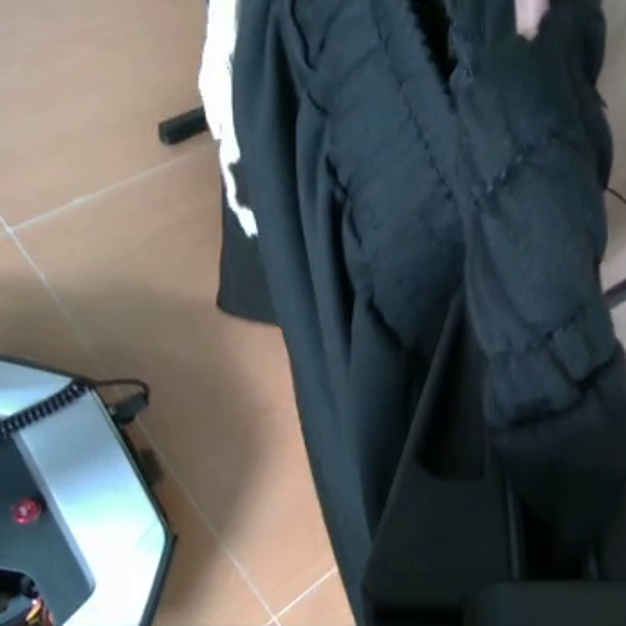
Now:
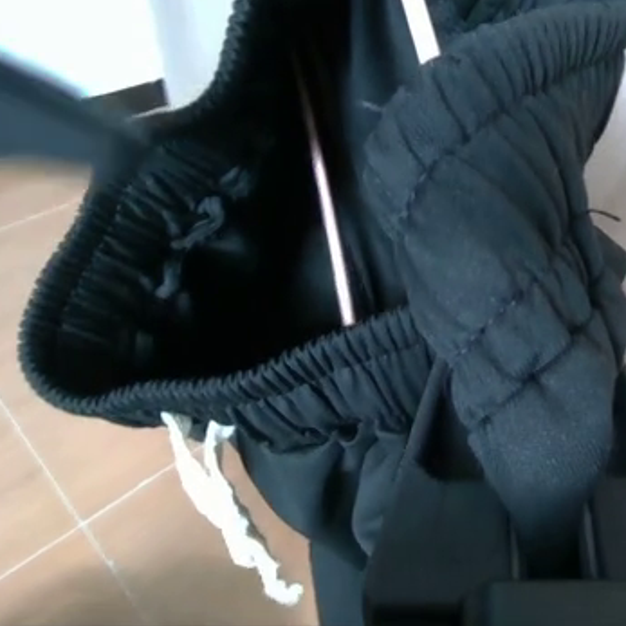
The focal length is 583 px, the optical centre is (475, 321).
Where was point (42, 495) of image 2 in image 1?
out of view
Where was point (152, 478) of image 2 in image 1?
[89, 196]
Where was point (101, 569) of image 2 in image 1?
[32, 278]
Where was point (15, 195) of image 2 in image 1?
out of view
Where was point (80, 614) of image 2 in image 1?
[10, 318]
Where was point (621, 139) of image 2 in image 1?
out of view
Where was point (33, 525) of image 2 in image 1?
out of view
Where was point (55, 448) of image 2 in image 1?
out of view
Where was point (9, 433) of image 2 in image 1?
out of view
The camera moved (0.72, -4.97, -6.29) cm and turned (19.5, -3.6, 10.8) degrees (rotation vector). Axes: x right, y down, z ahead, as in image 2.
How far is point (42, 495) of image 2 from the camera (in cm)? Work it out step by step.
In image 1: out of view, so can't triangulate
Estimated depth ≈ 109.2 cm
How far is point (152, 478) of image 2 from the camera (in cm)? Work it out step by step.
In image 1: (89, 196)
Lens distortion: too large to triangulate
Estimated depth ≈ 119.3 cm
